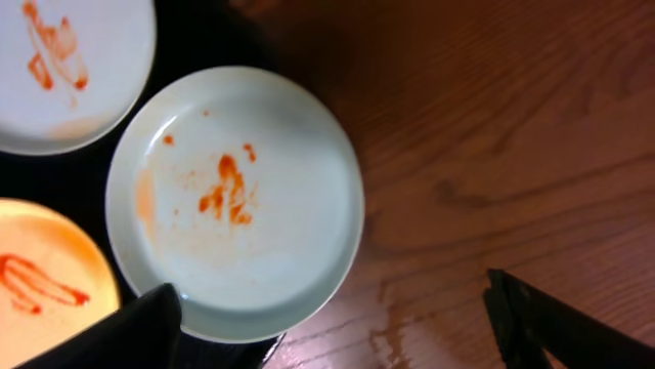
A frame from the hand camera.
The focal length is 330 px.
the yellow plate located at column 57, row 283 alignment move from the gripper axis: 203 mm left and 102 mm down
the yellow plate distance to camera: 250 mm
